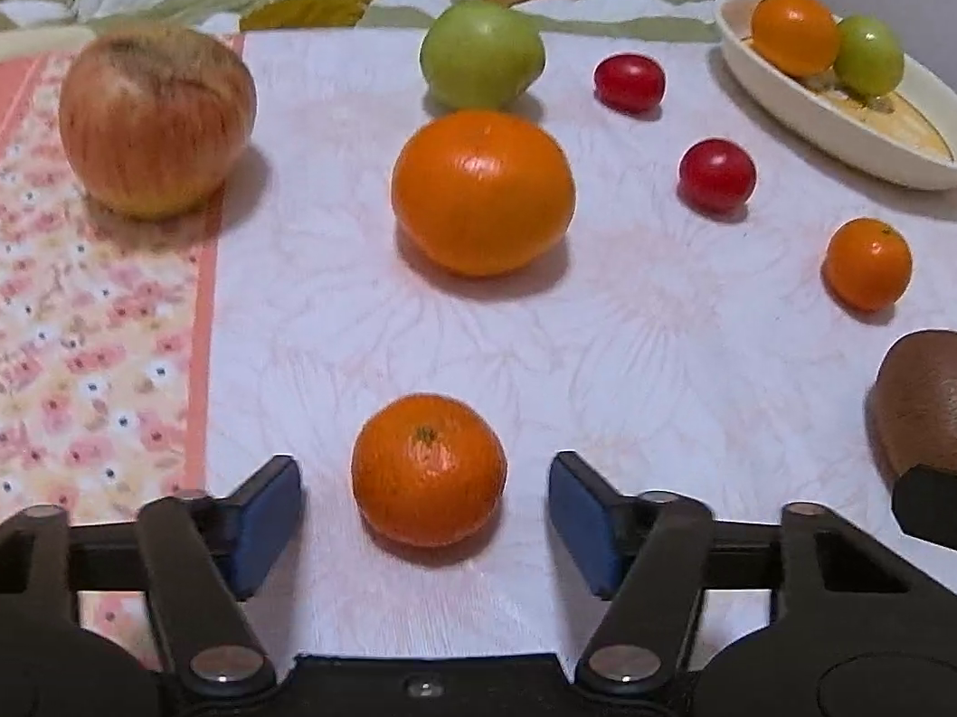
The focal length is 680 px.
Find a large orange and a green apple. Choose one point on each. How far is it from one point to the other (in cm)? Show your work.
Large orange: at (480, 182), depth ≈ 19.9 cm
Green apple: at (480, 55), depth ≈ 26.1 cm
Offset across the image ≈ 6.7 cm
Depth offset = 26.1 - 19.9 = 6.2 cm
Distance = √(offset across the image² + depth offset²) = √(6.7² + 6.2²) = 9.1 cm
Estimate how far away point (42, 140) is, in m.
0.26
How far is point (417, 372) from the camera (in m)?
0.20
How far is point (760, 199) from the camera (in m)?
0.28
